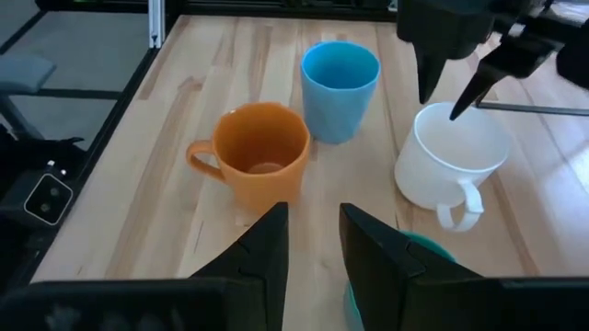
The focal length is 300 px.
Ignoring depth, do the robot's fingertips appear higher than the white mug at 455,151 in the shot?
No
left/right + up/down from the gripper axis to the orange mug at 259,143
4.7 cm left, 3.4 cm down
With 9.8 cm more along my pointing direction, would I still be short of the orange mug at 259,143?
Yes
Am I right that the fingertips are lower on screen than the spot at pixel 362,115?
Yes
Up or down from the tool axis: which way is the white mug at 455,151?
Down
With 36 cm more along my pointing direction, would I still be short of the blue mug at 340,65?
No
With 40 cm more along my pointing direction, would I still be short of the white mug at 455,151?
No
